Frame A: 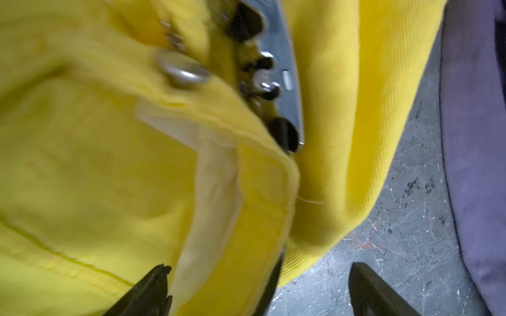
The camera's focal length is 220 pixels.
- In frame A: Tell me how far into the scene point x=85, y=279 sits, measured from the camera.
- 118 millimeters
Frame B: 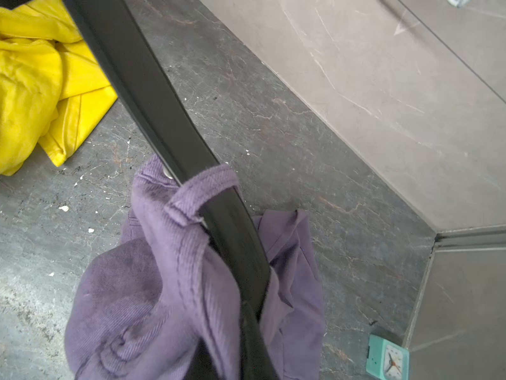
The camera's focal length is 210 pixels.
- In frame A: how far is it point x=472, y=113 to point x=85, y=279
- 268 millimeters
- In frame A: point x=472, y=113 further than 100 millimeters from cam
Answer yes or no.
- yes
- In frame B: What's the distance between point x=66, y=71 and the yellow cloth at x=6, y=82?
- 93 millimeters
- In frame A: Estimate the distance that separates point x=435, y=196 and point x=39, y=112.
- 263 millimeters
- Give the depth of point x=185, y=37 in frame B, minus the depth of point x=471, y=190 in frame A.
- 302 millimeters
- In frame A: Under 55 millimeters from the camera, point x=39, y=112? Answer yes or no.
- no
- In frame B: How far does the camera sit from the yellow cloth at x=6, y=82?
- 267 millimeters
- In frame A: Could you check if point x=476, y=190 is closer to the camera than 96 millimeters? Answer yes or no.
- no
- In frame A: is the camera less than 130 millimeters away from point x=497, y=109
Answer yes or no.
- no
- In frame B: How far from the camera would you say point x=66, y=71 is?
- 341 millimeters
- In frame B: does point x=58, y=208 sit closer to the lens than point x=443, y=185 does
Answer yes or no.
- yes
